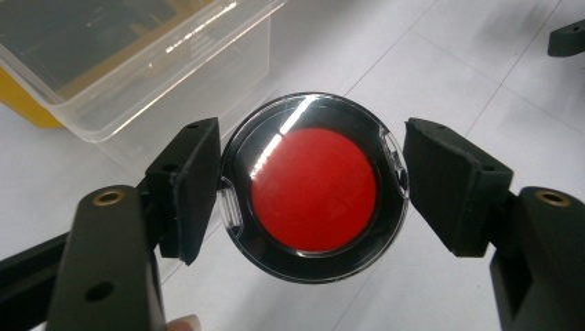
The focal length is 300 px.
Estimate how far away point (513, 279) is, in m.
0.066
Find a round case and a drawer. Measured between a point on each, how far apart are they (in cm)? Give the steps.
Round case: pixel (313, 186), depth ≈ 8.8 cm
Drawer: pixel (140, 71), depth ≈ 11.8 cm
Difference across the image ≈ 8.0 cm
Depth difference = 11.8 - 8.8 = 3.0 cm
Straight-line distance = sqrt(difference across the image^2 + depth difference^2) = sqrt(8.0^2 + 3.0^2) = 8.5 cm
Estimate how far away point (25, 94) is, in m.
0.169
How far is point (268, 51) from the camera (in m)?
0.219
